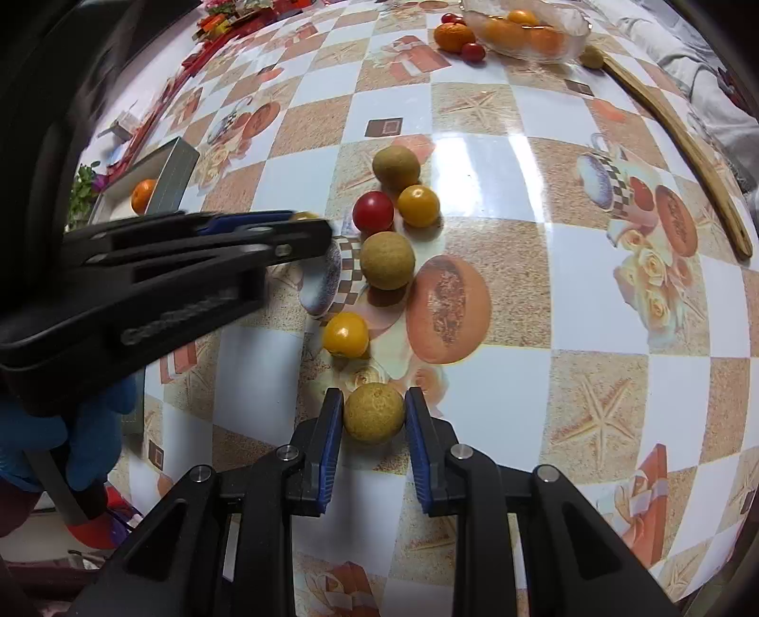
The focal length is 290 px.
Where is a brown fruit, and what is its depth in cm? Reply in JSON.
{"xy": [373, 413], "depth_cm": 10.7}
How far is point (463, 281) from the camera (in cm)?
13.7
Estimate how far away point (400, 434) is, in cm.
13.2
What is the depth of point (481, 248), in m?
0.137
